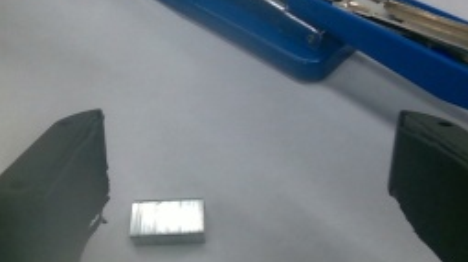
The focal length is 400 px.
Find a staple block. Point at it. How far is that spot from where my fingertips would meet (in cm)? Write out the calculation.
Where the fingertips would meet: pixel (243, 131), depth ≈ 11.2 cm
Staple block: pixel (166, 220), depth ≈ 13.0 cm
Ahead = object depth − fingertip depth = 13.0 − 11.2 = 1.8 cm
Right of the fingertips ≈ -2.4 cm
Down from the fingertips ≈ 3.0 cm
Distance = √(ahead² + right² + down²) = √(1.8² + (-2.4)² + 3.0²) = 4.2 cm
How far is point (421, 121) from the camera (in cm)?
8.6
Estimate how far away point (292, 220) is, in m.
0.134
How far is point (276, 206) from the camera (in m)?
0.138
